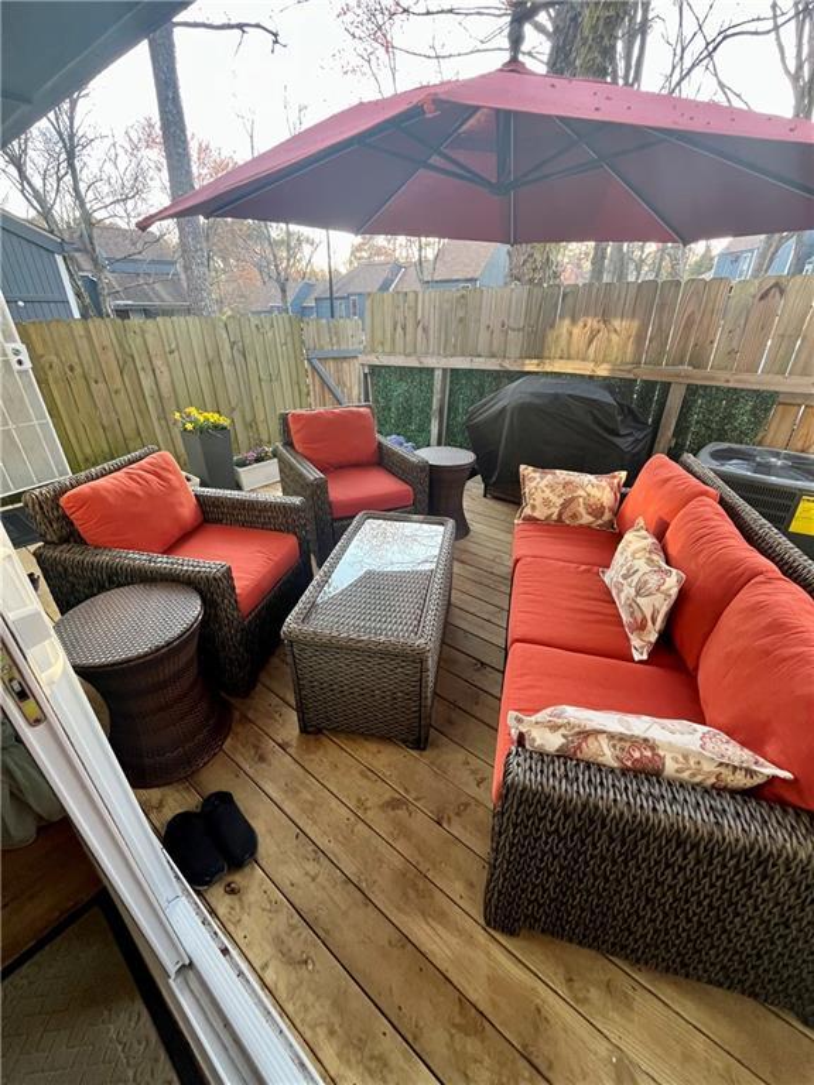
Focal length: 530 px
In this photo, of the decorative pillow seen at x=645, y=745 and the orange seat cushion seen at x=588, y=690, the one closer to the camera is the decorative pillow.
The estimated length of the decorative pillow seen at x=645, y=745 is 2 ft.
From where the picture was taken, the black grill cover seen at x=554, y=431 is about 9 ft away.
